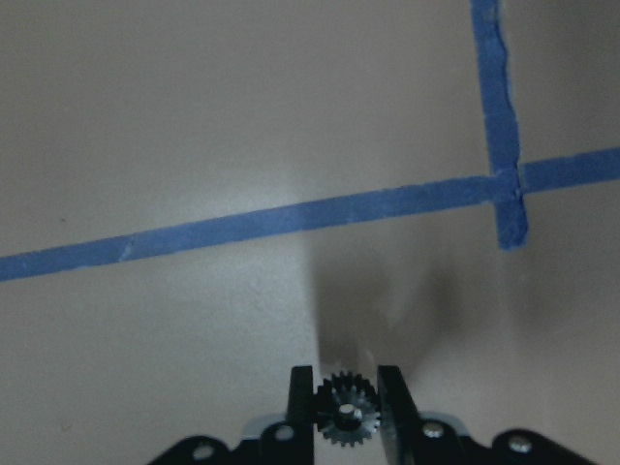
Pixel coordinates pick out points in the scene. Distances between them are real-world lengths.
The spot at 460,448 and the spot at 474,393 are 6.2 centimetres apart.
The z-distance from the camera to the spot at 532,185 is 14.7 centimetres.
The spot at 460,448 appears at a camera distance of 10.7 centimetres.
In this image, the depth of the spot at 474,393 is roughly 16.3 centimetres.
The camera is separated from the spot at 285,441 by 11.0 centimetres.
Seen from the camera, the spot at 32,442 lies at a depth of 20.3 centimetres.
